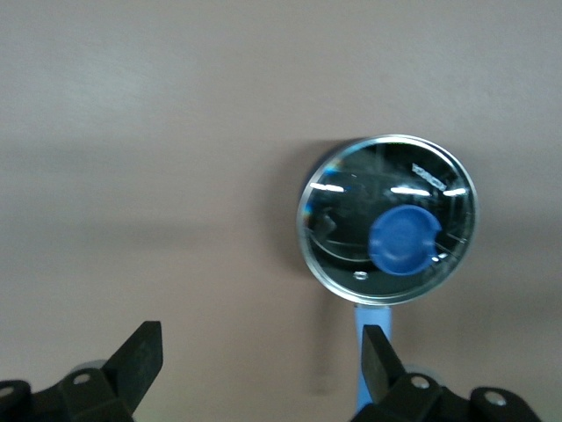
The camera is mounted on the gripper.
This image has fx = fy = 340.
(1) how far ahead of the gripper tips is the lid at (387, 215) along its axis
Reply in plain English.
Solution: Looking down the gripper's axis, the fingertips are behind the lid at (387, 215) by 11.8 cm.
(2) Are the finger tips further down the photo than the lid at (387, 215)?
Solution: Yes.
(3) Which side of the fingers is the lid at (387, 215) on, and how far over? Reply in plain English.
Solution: The lateral move that lines the hand up with the lid at (387, 215) is 9.5 cm to the right.
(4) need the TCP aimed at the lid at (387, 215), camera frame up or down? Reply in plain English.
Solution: From the wrist cam's viewpoint, getting the tool on the lid at (387, 215) means going up.
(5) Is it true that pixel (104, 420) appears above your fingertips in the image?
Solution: No.
